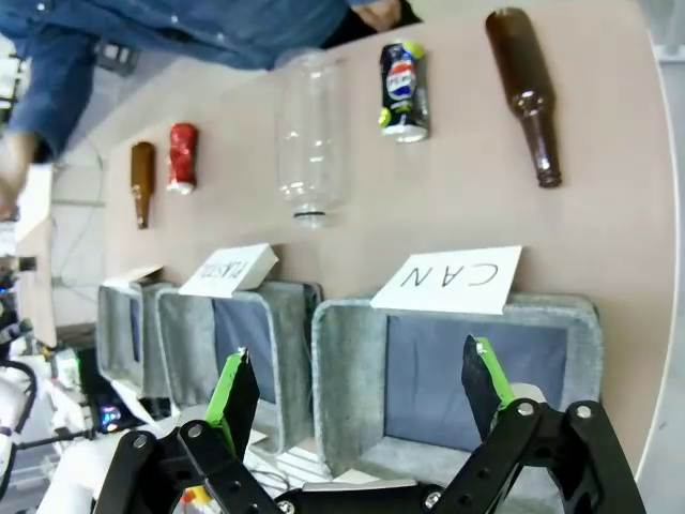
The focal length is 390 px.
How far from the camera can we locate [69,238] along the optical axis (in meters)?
2.424

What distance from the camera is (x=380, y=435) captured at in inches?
18.26

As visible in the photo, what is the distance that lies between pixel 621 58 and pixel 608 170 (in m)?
0.131

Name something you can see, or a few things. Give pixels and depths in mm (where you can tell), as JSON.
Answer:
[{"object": "blue can", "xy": [404, 91], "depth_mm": 398}, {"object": "clear bottle", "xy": [310, 139]}, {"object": "CAN basket", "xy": [343, 375], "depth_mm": 451}, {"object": "brown bottle", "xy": [522, 91], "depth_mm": 326}]

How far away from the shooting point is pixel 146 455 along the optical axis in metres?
0.086

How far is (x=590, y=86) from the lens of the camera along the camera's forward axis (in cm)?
32.2

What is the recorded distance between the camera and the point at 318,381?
1.352 ft

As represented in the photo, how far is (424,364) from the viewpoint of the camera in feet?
1.440

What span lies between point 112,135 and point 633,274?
3335 mm

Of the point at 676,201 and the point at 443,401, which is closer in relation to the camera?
the point at 676,201

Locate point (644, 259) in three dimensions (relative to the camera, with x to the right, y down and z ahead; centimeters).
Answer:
(30.0, -0.4, 30.4)

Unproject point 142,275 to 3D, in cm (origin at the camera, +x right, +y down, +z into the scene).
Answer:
(-40.3, 2.4, 72.1)

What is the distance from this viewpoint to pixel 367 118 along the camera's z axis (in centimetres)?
47.7

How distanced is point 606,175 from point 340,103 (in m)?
0.345

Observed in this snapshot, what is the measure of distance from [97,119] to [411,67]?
355.7 centimetres

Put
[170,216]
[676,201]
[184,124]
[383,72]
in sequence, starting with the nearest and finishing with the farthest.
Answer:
1. [676,201]
2. [383,72]
3. [184,124]
4. [170,216]

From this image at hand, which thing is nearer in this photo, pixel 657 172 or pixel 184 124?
pixel 657 172

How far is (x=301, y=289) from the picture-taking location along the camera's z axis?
510 mm
